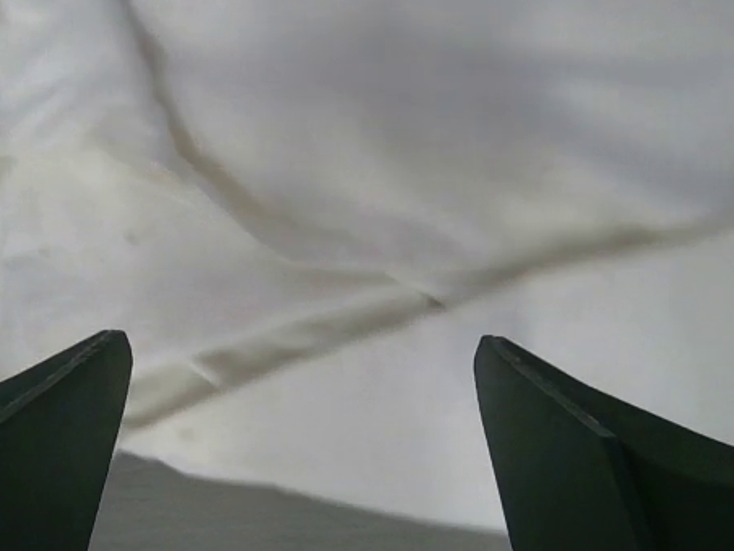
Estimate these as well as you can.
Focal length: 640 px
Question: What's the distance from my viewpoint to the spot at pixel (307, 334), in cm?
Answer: Maybe 25.7 cm.

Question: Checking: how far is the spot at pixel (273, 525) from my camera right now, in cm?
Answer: Approximately 29.3 cm.

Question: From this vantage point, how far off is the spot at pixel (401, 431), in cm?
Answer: 26.1 cm or so.

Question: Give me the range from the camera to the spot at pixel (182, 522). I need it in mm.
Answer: That's 307 mm.

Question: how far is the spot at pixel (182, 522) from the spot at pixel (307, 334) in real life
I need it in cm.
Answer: Roughly 12.9 cm.

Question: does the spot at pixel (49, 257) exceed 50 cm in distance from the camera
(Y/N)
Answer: N

